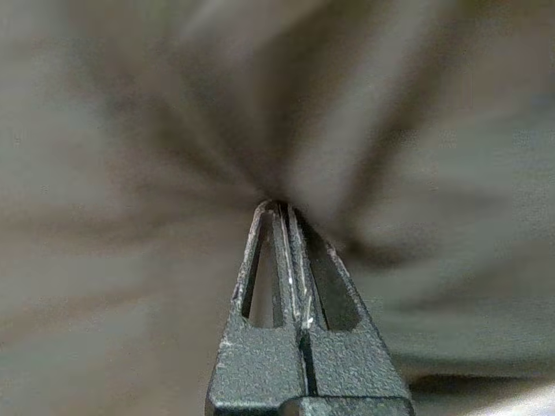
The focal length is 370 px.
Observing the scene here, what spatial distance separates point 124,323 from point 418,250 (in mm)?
114

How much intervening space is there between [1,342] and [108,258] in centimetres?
6.8

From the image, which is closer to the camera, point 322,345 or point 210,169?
point 322,345

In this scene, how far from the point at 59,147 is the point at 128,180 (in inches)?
1.20

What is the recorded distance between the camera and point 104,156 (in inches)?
5.35

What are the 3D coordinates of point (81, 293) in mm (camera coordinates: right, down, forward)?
(-80, 35, 146)

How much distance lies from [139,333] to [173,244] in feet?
0.13

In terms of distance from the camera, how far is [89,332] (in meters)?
0.15

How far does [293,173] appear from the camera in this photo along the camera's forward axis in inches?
4.93

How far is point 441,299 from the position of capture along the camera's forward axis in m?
0.13

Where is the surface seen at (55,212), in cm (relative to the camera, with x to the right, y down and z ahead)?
(-8.8, 0.2, 14.1)

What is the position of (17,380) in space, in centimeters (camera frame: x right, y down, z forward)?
(-11.0, 7.3, 14.9)

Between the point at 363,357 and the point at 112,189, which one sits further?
the point at 112,189

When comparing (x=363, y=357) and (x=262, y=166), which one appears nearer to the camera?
(x=363, y=357)

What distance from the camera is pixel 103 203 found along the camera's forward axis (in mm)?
138

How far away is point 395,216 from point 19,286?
0.15 meters

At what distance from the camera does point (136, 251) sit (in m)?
0.14

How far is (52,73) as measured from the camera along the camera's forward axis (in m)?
0.13

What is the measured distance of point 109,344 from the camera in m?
0.15

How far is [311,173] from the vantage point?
12.4cm
